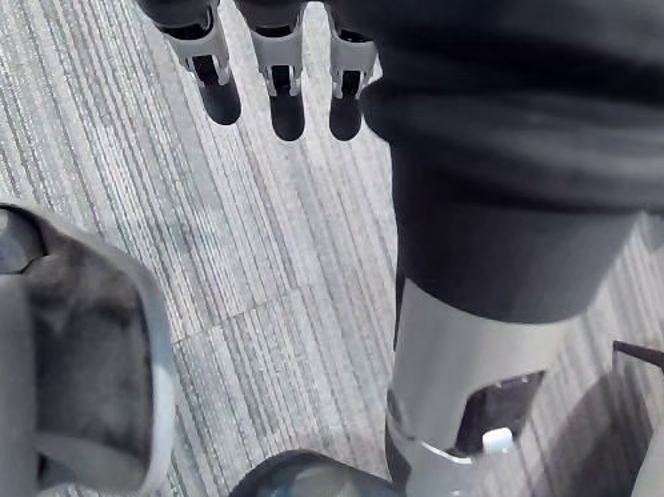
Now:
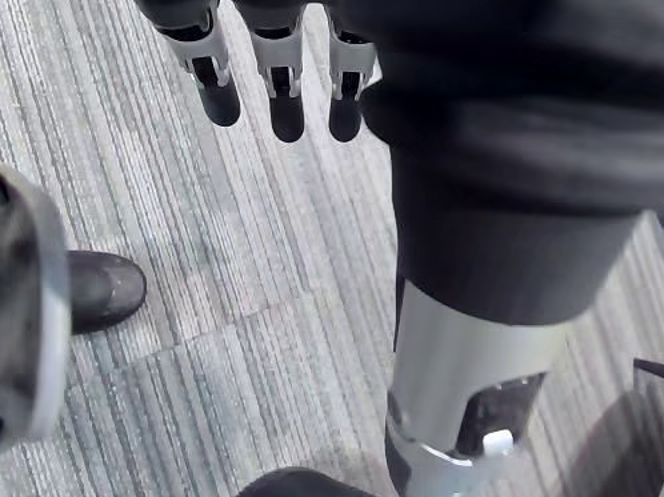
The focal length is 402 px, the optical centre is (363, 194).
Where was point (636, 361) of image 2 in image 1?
[615, 344]
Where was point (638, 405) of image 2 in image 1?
[616, 386]
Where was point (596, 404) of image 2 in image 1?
[577, 386]
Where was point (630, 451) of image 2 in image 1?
[607, 430]
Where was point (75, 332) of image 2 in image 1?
hidden
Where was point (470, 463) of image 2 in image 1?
on the gripper
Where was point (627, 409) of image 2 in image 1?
[606, 390]
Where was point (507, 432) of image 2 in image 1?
on the gripper
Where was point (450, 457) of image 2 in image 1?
on the gripper
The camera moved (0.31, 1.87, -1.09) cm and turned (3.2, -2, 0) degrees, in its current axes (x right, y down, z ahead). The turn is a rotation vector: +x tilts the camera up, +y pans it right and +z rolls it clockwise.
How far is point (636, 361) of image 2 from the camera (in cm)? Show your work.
Same point in image 1: (615, 344)
Lens distortion: small
Without the rotation = (615, 344) rotated by (-3.2, 2, 0) degrees = (641, 374)
Parallax in y = 374 - 361 = 13 px
Pixels from centre = 374 - 194 = 180 px
Depth = (focal length * move down - pixels from centre * move ahead) / parallax = (402 * 1.87 - 180 * (-1.09)) / 13 = (751.74 - (-196.2)) / 13 = 947.94 / 13 = 72.9 cm
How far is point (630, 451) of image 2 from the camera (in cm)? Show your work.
Same point in image 1: (607, 430)
Lens distortion: small
Without the rotation = (607, 430) rotated by (-3.2, 2, 0) degrees = (636, 467)
Parallax in y = 467 - 451 = 16 px
Pixels from centre = 467 - 194 = 273 px
Depth = (focal length * move down - pixels from centre * move ahead) / parallax = (402 * 1.87 - 273 * (-1.09)) / 16 = (751.74 - (-297.57)) / 16 = 1049.31 / 16 = 65.6 cm
